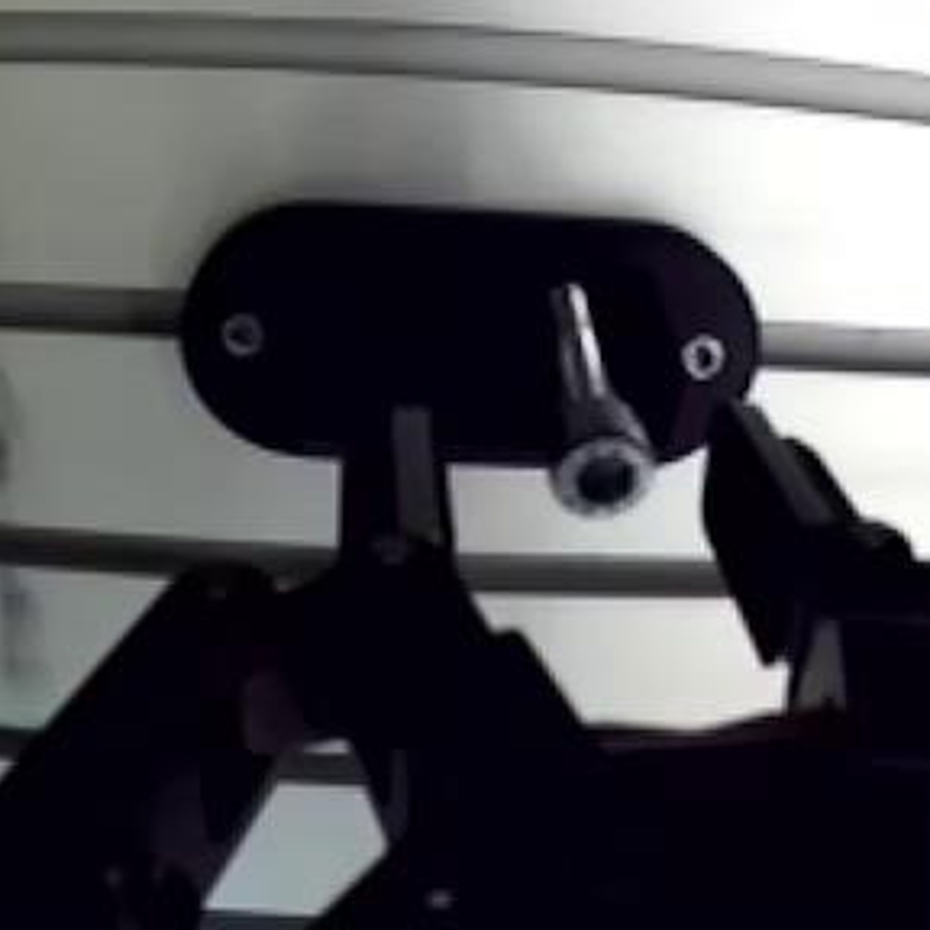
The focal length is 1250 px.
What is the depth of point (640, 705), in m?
0.252
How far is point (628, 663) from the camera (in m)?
0.248
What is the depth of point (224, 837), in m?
0.120
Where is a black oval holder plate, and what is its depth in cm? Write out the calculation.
Location: (389, 295)
Endpoints: (181, 323), (756, 350)
Size in pixels = √((756 - 181)² + (350 - 323)²) = 576 px
True size ≈ 10.3 cm
Depth = focal length × true size / size in pixels = 1250 × 10.3 / 576 = 22.4 cm
